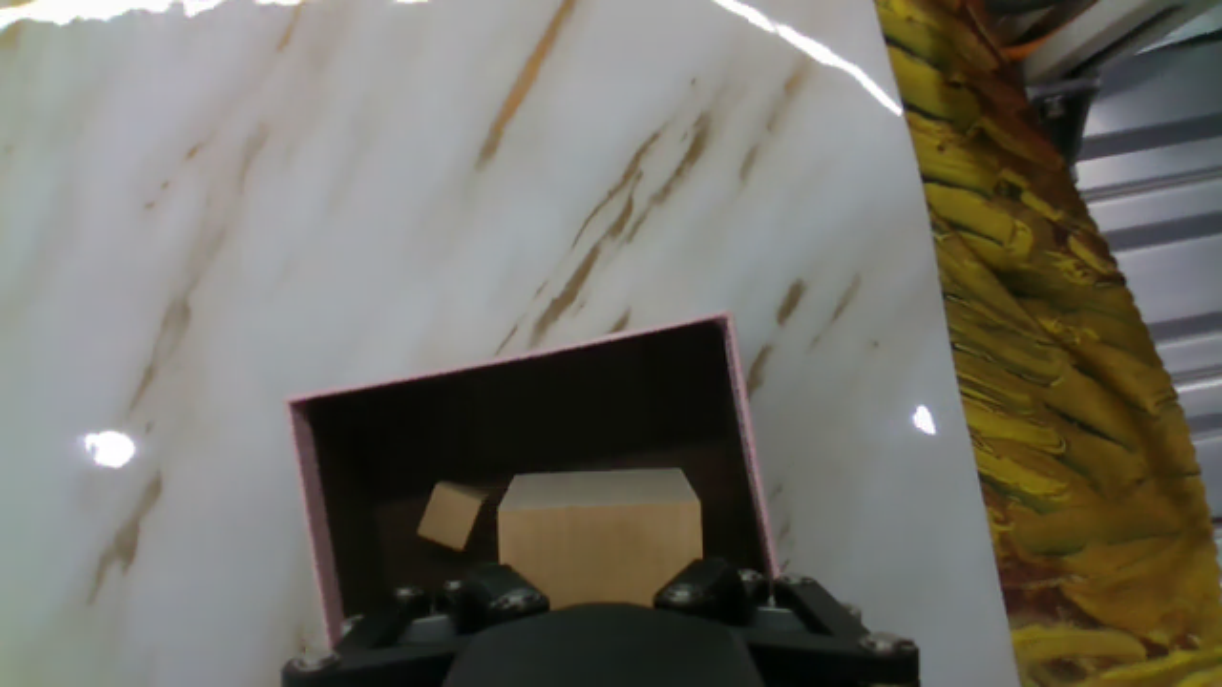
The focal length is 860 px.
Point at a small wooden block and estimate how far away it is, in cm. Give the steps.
Location: (451, 512)
Opposite edges: (439, 543), (462, 487)
Size in pixels = √((462 − 439)² + (543 − 487)²) = 61 px
Actual size ≈ 2.2 cm
Depth = focal length × actual size ÷ size in pixels = 860 × 2.2 ÷ 61 = 31.0 cm
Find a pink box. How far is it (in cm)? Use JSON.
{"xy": [631, 399], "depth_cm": 34.1}
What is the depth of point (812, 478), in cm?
34.4
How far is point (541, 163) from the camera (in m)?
0.35
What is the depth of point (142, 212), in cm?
34.6
